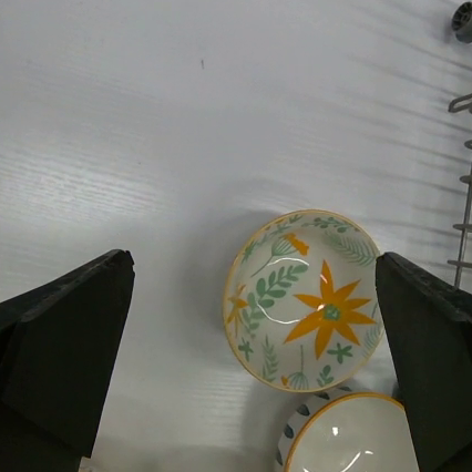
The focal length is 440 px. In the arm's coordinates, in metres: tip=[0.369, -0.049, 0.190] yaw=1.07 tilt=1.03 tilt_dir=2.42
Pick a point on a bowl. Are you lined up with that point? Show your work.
Bowl: at (303, 319)
Spot straight below the gripper: (185, 258)
Gap right in the image ≈ 0.087 m
Gap up in the image ≈ -0.047 m
Image right, in the arm's axes = (cos(yaw), sin(yaw)) = (cos(1.07), sin(1.07)) = (0.480, 0.877)
Image up, in the arm's axes = (-sin(yaw), cos(yaw)) = (-0.877, 0.480)
Move = gap right × image right + gap up × image up = 0.087 × (0.480, 0.877) + (-0.047) × (-0.877, 0.480) = (0.083, 0.054) m
New position = tip + move = (0.369, -0.049) + (0.083, 0.054) = (0.452, 0.005) m
Distance to move = √(0.083² + 0.054²) = 0.099 m
Lined up (within 0.02 m)? 0.099 ≥ 0.02, so no
